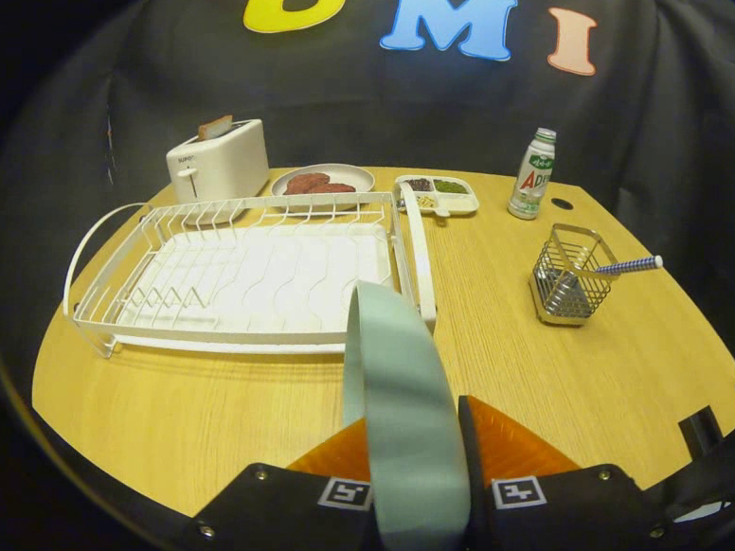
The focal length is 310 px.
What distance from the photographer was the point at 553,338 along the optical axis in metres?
0.299

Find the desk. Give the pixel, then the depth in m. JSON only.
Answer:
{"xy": [582, 382], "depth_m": 0.246}

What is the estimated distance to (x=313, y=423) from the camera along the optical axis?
0.244 m

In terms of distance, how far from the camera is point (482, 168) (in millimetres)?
827

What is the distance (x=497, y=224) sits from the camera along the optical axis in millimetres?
500

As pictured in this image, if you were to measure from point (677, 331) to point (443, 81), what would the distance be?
32.83 inches

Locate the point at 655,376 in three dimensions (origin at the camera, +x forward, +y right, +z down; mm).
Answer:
(225, 326, 140)

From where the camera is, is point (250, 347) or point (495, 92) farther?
point (495, 92)

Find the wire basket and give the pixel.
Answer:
(568, 287)

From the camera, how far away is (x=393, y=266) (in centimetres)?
40.3

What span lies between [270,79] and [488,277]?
0.751 m

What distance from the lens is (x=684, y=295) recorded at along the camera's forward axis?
1.059 feet

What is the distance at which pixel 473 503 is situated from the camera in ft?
0.195

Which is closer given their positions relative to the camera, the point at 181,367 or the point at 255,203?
the point at 181,367

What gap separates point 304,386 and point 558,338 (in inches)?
11.10

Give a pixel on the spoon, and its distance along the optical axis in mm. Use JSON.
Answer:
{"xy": [616, 268], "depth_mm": 228}

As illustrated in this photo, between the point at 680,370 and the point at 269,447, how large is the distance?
0.476 metres

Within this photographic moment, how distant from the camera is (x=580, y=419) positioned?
8.29 inches

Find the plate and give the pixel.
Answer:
(403, 400)

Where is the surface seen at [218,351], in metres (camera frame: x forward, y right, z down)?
(0.302, -0.167, 0.091)

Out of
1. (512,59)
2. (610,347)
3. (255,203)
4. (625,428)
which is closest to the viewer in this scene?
(625,428)

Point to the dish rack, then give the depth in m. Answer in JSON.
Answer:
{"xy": [242, 277], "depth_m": 0.393}
